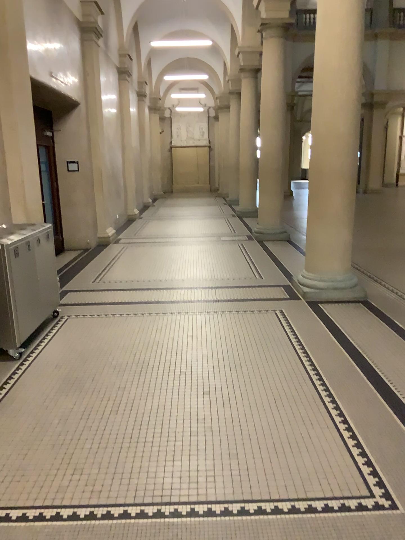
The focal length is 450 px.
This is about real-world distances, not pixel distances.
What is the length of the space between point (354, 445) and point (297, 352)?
4.14 feet

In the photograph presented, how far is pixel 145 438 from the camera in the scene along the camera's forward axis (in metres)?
2.64

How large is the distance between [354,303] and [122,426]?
3.12 metres

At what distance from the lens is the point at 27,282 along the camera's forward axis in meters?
3.94

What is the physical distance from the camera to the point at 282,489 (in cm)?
221

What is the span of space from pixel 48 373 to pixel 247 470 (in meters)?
1.82

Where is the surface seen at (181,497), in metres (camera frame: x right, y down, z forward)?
(-0.10, 1.13, 2.16)

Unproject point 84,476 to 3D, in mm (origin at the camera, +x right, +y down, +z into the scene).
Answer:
(-610, 1106, 2328)

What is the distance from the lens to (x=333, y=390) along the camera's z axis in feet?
10.2

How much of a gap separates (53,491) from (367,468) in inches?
63.4

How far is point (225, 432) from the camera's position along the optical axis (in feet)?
8.80

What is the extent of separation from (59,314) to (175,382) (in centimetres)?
200

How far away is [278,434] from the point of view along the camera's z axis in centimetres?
264

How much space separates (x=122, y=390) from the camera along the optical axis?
3.20 m

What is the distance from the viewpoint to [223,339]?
13.4 feet

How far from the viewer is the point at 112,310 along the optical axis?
491 centimetres

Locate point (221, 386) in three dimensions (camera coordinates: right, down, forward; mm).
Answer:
(143, 881, 3234)
